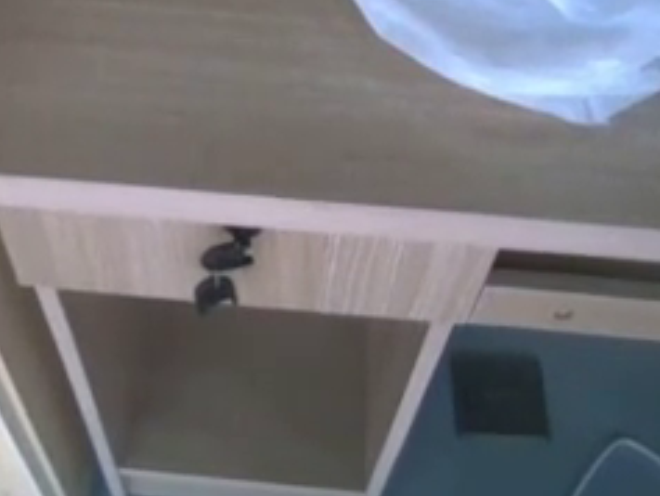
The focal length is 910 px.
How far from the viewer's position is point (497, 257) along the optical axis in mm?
566

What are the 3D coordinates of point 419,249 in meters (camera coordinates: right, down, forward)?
(0.049, 0.000, 0.517)

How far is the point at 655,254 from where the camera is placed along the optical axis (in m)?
0.491

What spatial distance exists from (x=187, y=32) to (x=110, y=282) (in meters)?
0.160

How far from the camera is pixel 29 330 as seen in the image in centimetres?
69.2

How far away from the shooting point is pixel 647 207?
1.591ft

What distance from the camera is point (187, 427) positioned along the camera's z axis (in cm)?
99.2

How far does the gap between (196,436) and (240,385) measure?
75 mm

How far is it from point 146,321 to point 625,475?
1.975ft

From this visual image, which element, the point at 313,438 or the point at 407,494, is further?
the point at 407,494

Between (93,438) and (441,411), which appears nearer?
(93,438)

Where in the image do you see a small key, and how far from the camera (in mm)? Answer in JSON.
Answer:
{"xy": [224, 260], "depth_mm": 511}

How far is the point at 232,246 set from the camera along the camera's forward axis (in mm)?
506

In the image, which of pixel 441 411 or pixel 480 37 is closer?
pixel 480 37

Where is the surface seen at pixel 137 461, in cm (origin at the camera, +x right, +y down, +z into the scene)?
(-20.4, 22.5, 96.8)

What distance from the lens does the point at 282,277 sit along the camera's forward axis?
54.7 centimetres

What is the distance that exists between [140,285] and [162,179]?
11.5 cm

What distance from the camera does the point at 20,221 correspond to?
0.504 meters
